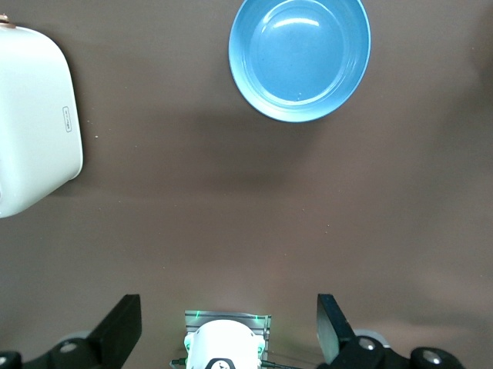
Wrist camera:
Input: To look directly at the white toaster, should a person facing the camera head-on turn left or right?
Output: Right.
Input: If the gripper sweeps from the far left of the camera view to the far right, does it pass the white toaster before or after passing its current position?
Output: Before.
